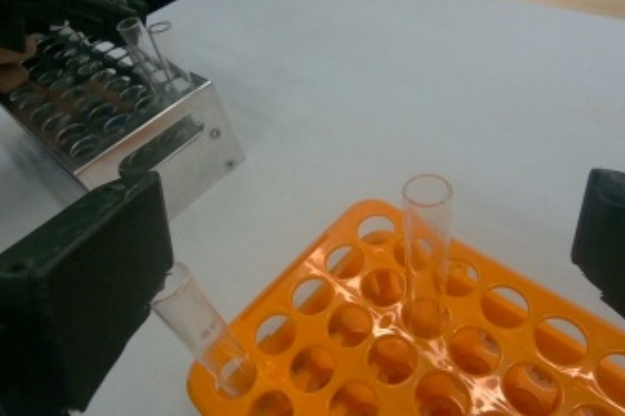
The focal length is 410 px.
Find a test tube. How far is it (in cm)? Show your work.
Position in the image: (181, 304)
Edge pixels: (185, 345), (222, 319)
Size in the image = √((222 − 185)² + (345 − 319)²) = 45 px
True size ≈ 1.4 cm
Depth = focal length × true size / size in the image = 410 × 1.4 / 45 = 12.8 cm
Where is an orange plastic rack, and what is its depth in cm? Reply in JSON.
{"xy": [525, 358], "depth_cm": 15.0}
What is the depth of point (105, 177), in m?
0.248
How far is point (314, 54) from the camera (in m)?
0.418
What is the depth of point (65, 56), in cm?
33.8
